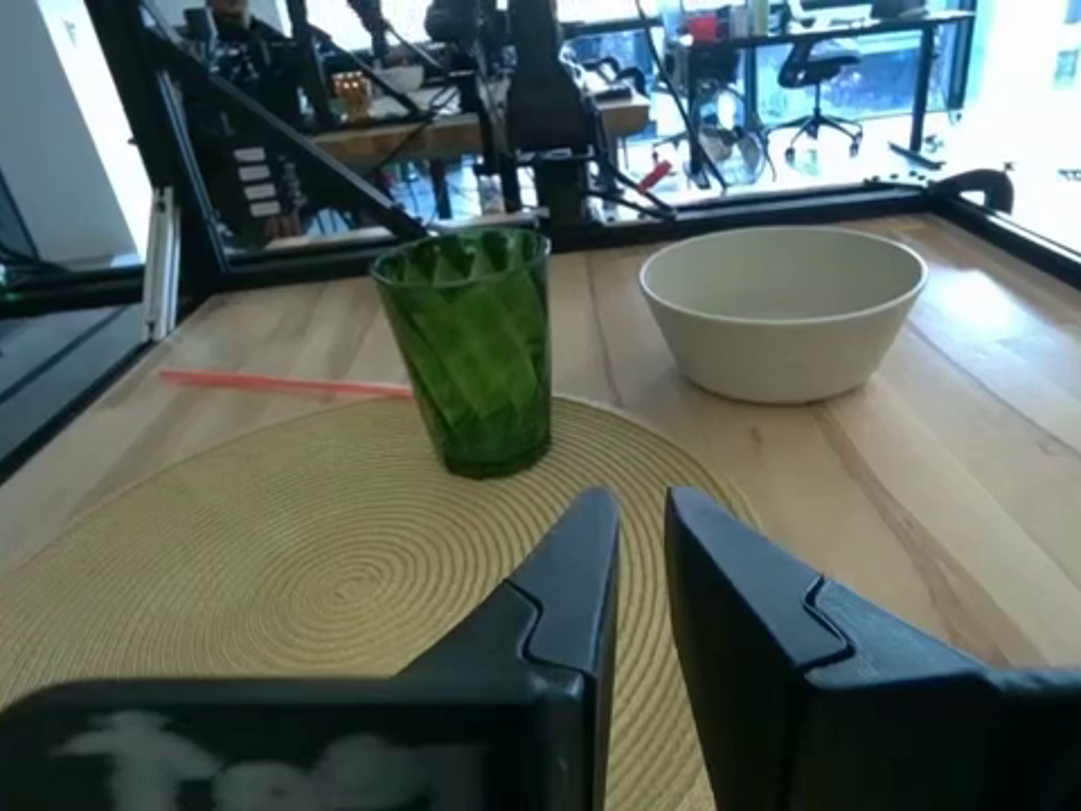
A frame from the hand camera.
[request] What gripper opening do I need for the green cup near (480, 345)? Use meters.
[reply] 0.072
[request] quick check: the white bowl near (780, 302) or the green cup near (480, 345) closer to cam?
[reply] green cup
